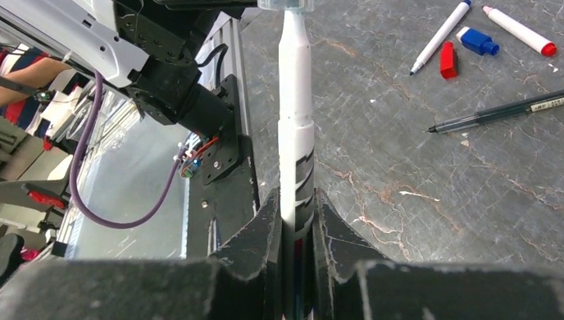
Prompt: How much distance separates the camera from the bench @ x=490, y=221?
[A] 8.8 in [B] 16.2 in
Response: [A]

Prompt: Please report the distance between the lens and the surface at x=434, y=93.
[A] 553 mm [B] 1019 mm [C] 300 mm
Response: [C]

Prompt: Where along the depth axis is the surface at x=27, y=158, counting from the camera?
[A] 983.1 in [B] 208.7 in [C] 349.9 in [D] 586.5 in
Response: [B]

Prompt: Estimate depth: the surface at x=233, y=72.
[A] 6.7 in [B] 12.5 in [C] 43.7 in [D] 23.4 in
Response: [D]

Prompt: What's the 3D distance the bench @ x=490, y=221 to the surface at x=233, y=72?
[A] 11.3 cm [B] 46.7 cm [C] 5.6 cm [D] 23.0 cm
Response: [B]

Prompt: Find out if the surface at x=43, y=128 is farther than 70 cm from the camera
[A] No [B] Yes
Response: [B]

